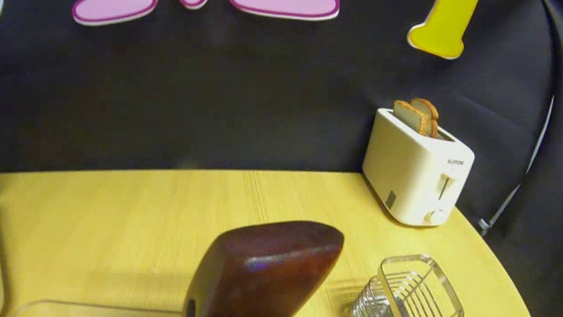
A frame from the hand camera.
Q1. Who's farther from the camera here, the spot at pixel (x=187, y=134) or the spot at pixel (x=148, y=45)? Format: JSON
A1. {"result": "spot at pixel (x=187, y=134)"}

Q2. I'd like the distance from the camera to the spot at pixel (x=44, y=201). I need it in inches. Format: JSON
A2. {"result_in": 15.6}

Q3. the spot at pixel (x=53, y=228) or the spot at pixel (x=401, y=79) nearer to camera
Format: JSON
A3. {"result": "spot at pixel (x=53, y=228)"}

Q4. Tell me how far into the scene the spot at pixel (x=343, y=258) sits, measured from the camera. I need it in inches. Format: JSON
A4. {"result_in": 15.2}

